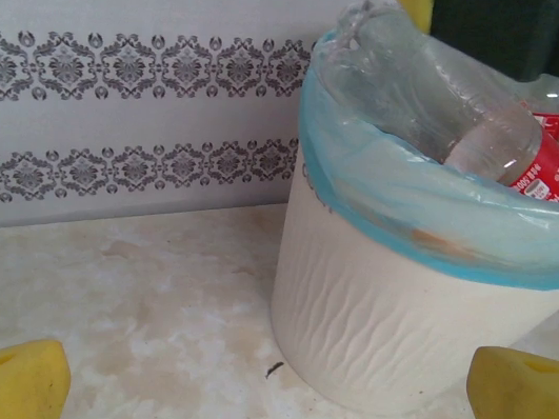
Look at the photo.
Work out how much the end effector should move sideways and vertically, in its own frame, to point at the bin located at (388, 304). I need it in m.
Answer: right: 0.082 m, then down: 0.109 m
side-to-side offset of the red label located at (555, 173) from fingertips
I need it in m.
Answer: right: 0.176 m
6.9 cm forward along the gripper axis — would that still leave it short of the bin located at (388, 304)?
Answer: yes
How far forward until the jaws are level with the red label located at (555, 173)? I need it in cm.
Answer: about 16.9 cm
